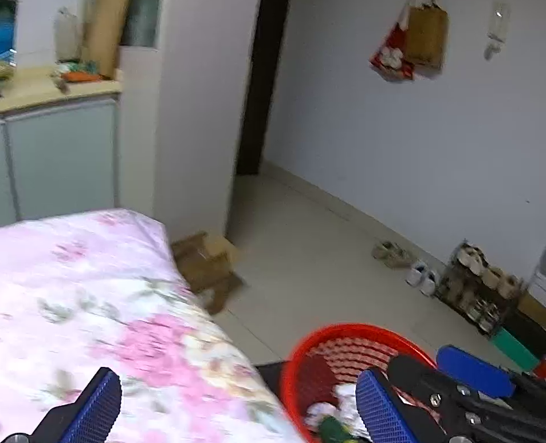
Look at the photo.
The pink floral tablecloth located at x=19, y=313 sits 28cm from the camera.
For point x=269, y=7 versus the shoe rack located at x=479, y=285, the deeper object is point x=269, y=7.
Looking at point x=106, y=166 and point x=510, y=385, the camera sits closer to point x=510, y=385.
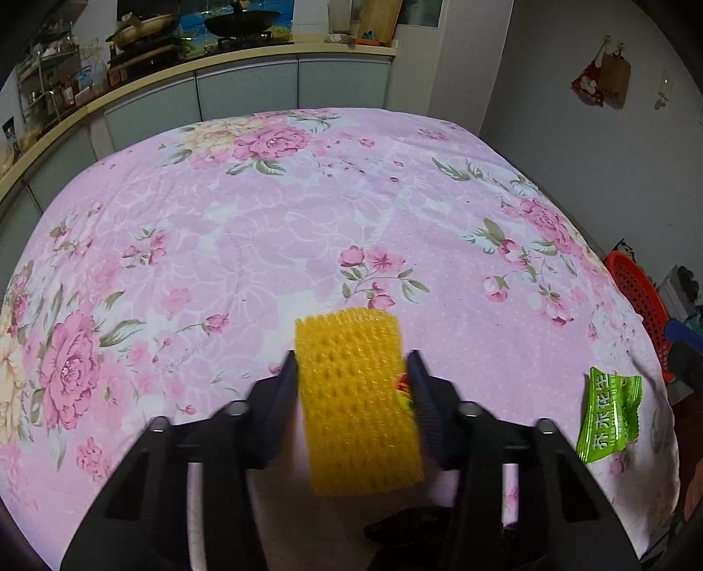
The table located at x=273, y=229 sits 17cm from the camera.
For point x=334, y=275 versus point x=388, y=352, the deeper object is point x=334, y=275.
Looking at point x=400, y=147 and point x=400, y=330, the camera sits closer to point x=400, y=330.
